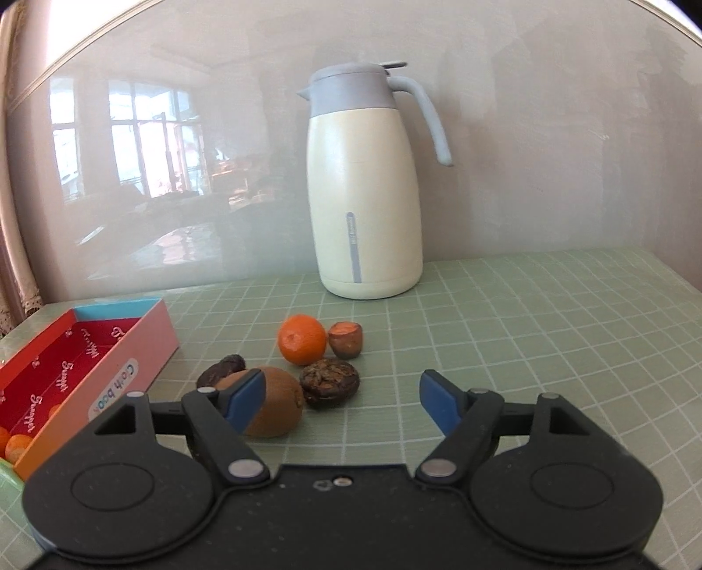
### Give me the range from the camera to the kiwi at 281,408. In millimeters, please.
183 millimeters.

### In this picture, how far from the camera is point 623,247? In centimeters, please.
Close to 41.7 centimeters.

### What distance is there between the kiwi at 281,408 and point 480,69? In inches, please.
They're about 18.6 inches apart.

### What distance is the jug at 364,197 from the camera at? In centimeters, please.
31.4 centimeters.

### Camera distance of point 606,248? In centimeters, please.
The depth is 41.5 centimeters.

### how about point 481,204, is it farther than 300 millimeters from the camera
Yes

